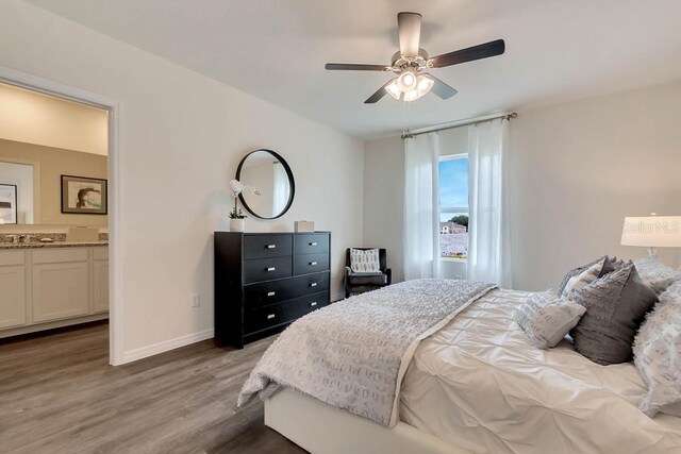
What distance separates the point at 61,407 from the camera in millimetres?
1885

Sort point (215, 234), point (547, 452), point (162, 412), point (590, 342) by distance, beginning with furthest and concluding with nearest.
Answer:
point (215, 234), point (162, 412), point (590, 342), point (547, 452)

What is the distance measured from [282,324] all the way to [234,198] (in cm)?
140

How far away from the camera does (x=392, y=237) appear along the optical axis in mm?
4730

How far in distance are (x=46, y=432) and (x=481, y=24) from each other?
3.60 m

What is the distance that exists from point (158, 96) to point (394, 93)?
1994 millimetres

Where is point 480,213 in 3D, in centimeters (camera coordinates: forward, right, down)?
(382, 172, -17)

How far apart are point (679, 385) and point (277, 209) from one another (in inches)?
131

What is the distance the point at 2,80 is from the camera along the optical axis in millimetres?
1983

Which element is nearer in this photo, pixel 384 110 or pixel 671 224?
pixel 671 224

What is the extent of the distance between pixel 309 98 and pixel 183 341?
9.01 ft

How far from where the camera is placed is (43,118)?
3.46 meters

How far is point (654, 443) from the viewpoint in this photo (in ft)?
2.75

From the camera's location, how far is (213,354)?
2678 millimetres

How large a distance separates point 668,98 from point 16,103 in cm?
653

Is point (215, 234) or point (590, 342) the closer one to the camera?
point (590, 342)

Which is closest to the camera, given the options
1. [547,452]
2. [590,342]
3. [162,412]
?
[547,452]

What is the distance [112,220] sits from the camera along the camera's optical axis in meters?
2.41

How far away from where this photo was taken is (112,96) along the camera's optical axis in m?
2.41

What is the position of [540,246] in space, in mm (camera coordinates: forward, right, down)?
(3592, 2305, 221)

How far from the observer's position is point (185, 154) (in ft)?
9.30

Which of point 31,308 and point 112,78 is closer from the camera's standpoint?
point 112,78

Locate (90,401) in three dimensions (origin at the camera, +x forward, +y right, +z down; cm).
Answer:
(196, -157, 110)
